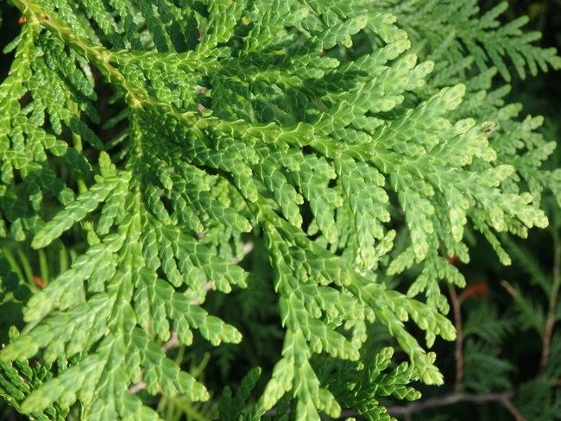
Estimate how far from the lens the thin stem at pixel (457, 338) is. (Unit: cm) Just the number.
21.0

